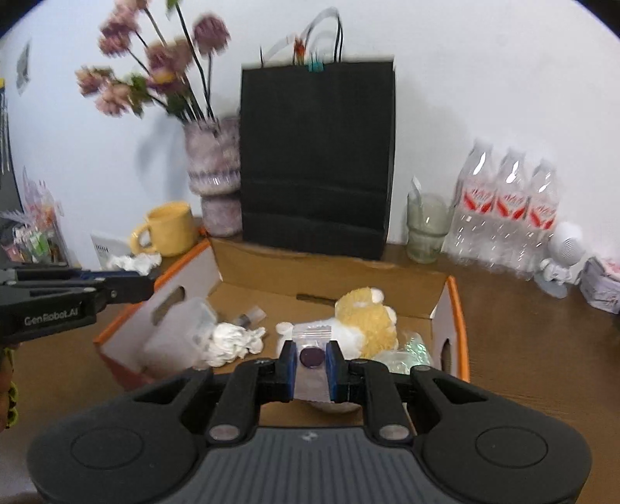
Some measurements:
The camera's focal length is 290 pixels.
Q1. Where along the depth axis is point (526, 132), counting from the camera in metres? Leave out the unit.
A1. 0.346

Q2. Camera-to-point (342, 170) range in metres? Leave out the unit.
A2. 0.408

Q3. From where this photo was taken, how far away is point (159, 126) in metres? Leave out the unit.
A3. 0.616

Q4. what's the gap in depth from point (92, 431) to point (385, 197)
Report lengths in metres. Leave out the unit.
A4. 0.358

Q5. I wonder if point (250, 49) is further away from the camera than point (83, 216).
A5. No

Q6. How far from point (92, 431) is point (385, 197) in metres? Leave out the unit.
A6. 0.422

